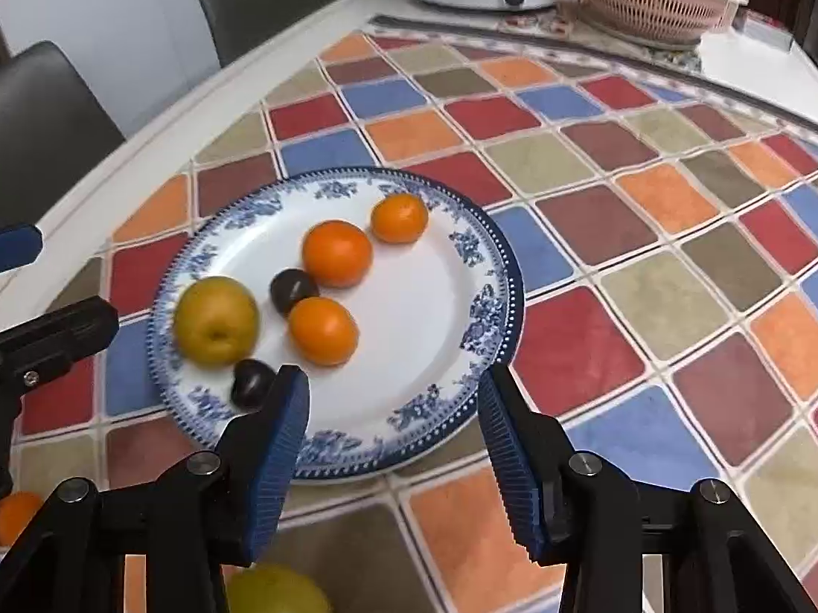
**If the orange near (339, 253) were pushed sideways until it fit snugly against the yellow-green fruit near (214, 323), which way would it travel in the photo, right or left?**
Left.

**Suppose the image is mirrored across its vertical midline. Is the yellow-green fruit near (214, 323) then right or left of centre?**
Right.

